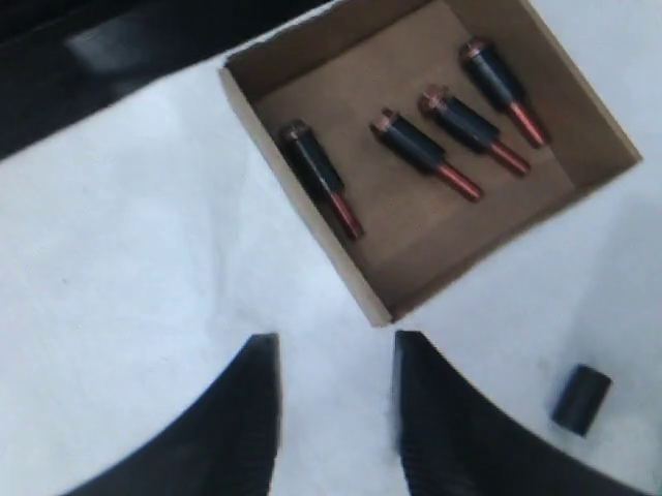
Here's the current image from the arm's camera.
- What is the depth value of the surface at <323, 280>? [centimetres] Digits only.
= 28.1
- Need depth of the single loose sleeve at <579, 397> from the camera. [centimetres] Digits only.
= 26.6
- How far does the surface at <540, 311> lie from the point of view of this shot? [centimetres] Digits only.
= 28.6
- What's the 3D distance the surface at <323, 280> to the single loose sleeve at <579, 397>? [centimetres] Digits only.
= 14.6
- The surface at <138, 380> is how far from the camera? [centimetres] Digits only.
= 26.7
